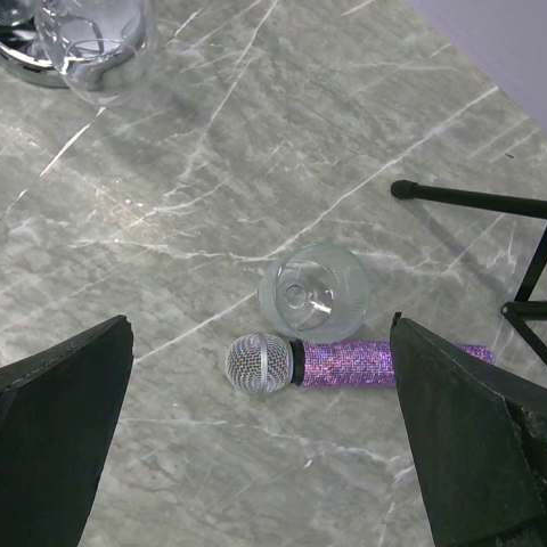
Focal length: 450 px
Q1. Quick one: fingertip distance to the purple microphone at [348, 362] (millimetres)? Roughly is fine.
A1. 239 mm

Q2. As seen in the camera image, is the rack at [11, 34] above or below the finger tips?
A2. above

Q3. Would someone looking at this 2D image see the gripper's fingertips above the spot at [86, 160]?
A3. no

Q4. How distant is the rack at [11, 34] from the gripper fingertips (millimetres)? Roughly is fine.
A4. 371 mm

